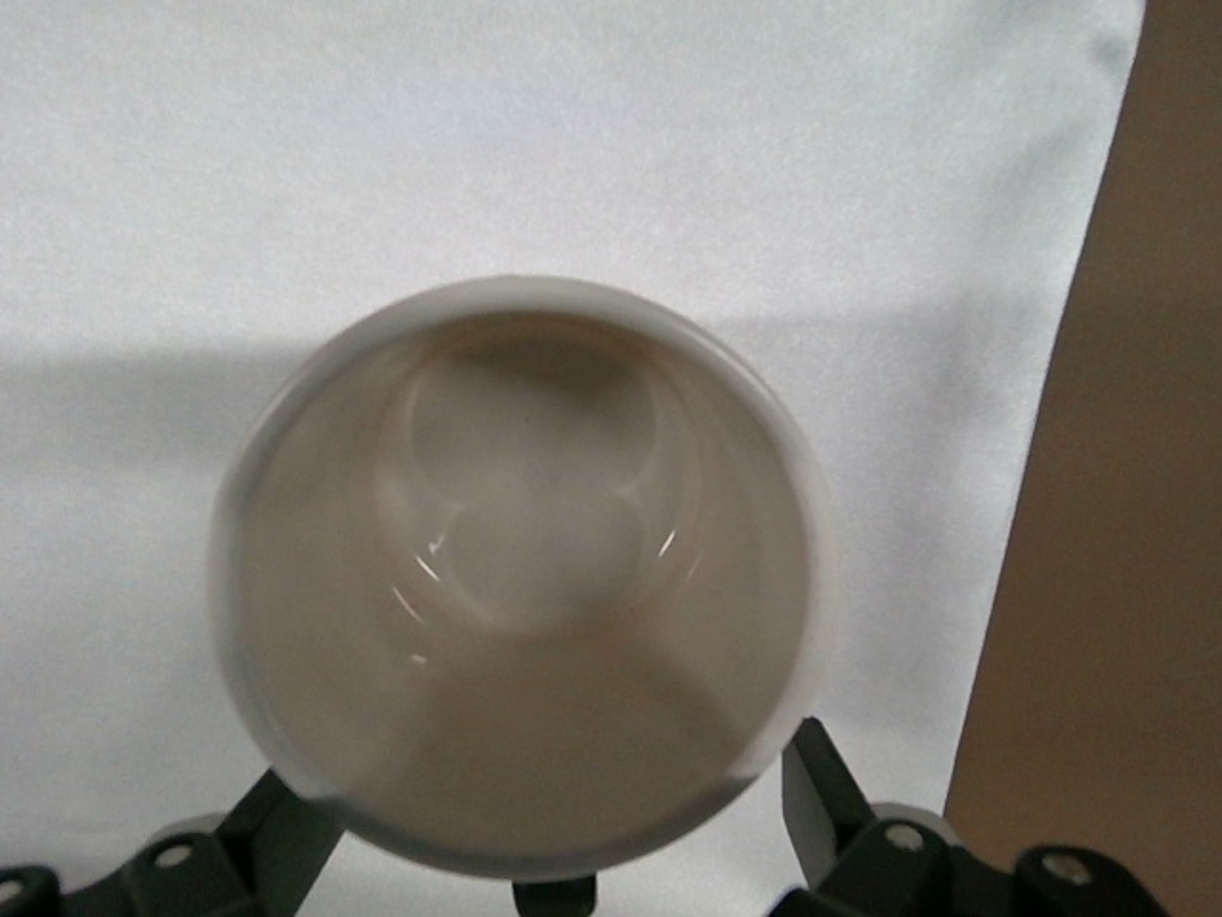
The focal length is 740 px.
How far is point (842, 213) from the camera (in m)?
0.18
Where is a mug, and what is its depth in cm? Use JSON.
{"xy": [520, 575], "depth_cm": 18.3}
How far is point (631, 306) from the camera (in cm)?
16.1
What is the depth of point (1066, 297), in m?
0.19
